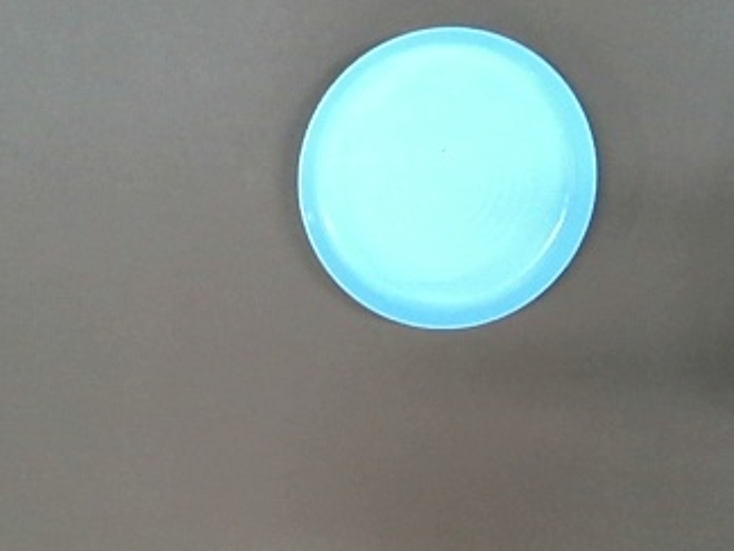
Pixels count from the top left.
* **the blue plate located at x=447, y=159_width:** 18.4 cm
